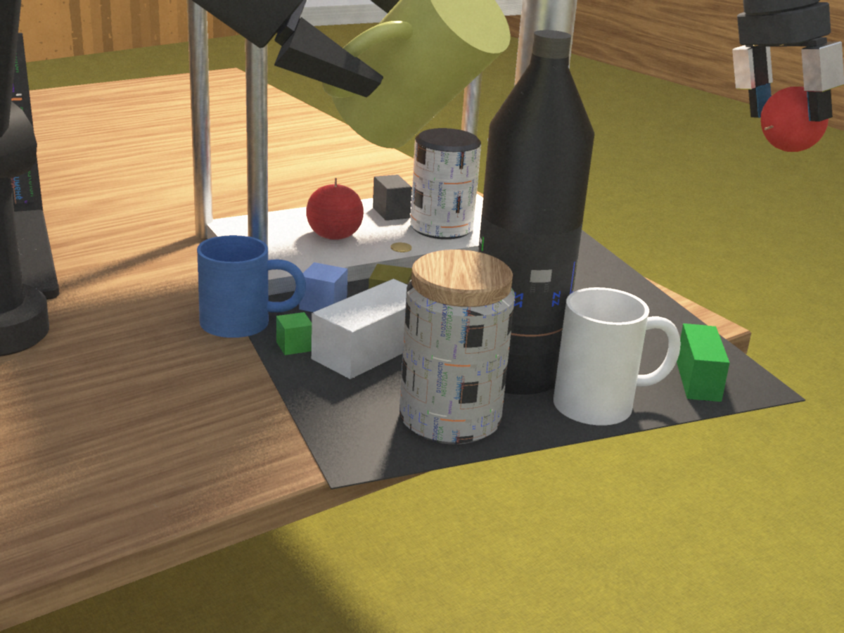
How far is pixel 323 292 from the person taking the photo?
1.090 meters

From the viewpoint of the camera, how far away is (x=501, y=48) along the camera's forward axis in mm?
699

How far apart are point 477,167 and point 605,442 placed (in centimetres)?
106.0

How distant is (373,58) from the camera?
27.97 inches

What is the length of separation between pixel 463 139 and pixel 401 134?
487 mm

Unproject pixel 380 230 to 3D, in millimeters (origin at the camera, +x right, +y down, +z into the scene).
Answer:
(-48, -99, 1258)

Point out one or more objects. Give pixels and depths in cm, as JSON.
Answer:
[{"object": "can", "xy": [444, 183], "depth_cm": 121.0}]

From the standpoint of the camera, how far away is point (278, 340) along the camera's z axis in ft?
3.400

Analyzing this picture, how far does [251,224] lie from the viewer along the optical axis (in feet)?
3.545

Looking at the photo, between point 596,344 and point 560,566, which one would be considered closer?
point 596,344

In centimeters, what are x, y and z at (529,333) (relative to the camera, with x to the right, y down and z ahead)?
(9.4, 1.5, 95.5)

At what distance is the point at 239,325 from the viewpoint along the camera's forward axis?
1.041m

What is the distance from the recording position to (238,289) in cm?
102.4

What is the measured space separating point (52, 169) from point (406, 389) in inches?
29.38

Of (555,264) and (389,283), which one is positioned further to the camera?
(389,283)

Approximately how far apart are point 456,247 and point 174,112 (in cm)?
65.6

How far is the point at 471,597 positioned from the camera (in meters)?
1.734

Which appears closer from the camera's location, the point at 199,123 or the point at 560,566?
the point at 199,123
